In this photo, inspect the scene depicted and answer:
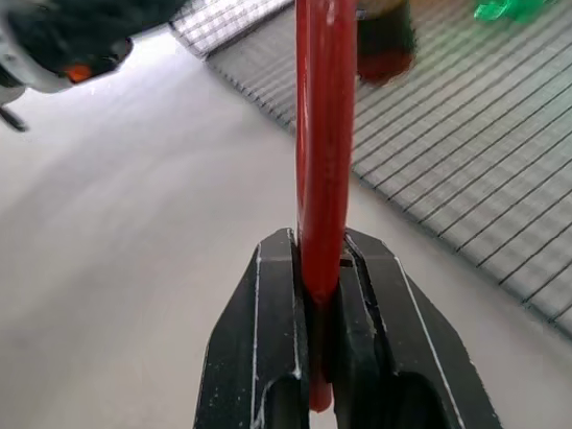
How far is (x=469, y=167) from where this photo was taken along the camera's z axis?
0.230 meters

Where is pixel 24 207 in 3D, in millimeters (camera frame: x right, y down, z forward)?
(-220, -6, 338)

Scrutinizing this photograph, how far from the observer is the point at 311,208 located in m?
0.061

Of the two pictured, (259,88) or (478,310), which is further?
(259,88)

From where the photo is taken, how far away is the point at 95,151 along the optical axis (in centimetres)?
35.9

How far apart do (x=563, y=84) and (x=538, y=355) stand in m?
0.166

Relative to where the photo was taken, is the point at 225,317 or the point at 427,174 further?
the point at 427,174

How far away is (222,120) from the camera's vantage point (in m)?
0.329

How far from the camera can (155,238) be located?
0.272m

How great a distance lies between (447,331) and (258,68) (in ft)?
1.084

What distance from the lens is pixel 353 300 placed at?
2.67 inches

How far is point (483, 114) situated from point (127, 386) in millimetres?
252

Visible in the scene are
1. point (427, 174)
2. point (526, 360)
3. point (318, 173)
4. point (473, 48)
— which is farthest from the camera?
point (473, 48)

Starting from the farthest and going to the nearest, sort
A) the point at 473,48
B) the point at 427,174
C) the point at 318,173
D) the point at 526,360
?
the point at 473,48 → the point at 427,174 → the point at 526,360 → the point at 318,173

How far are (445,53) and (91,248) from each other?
0.285 m

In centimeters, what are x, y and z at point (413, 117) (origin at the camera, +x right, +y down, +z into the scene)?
(8.2, -6.2, 26.6)

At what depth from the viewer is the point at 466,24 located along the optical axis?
1.004ft

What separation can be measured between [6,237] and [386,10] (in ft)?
1.079

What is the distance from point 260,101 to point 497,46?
172 mm

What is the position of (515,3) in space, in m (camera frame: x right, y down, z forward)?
(0.158, -0.146, 0.284)

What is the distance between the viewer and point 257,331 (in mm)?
62

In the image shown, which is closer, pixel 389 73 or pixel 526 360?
pixel 526 360

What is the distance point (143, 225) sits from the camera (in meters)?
0.282
